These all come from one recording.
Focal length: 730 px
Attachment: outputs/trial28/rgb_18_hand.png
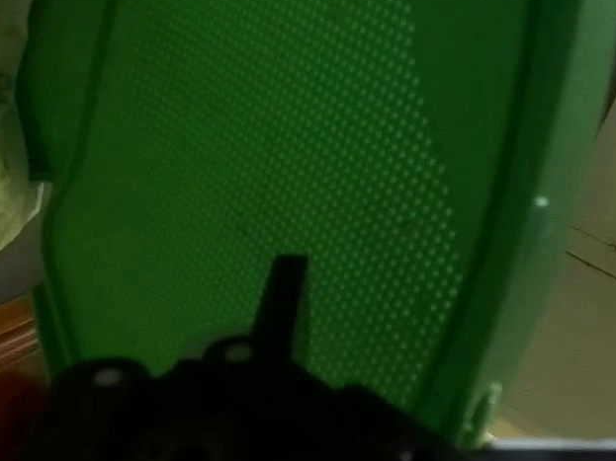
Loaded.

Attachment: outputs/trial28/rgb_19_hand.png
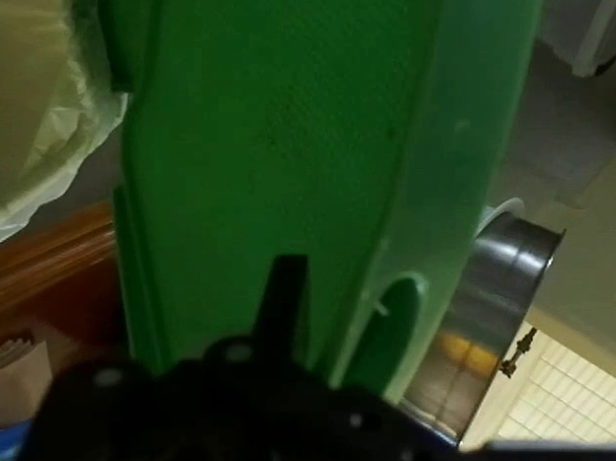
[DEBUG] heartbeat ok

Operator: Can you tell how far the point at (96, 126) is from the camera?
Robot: Approximately 30.8 cm
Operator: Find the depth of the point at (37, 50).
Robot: Approximately 28.4 cm
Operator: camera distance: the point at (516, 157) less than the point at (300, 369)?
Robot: No
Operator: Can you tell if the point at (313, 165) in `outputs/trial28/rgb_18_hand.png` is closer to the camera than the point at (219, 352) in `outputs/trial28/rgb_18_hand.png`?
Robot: No
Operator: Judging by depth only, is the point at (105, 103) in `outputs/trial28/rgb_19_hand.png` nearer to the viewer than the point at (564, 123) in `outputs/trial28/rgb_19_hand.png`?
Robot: Yes
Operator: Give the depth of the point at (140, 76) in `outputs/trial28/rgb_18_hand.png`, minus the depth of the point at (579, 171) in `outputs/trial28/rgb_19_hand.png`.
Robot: -86.8 cm
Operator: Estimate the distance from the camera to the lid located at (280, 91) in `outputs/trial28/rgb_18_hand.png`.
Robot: Approximately 18.6 cm
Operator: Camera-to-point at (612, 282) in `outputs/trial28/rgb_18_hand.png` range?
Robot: Approximately 115.3 cm
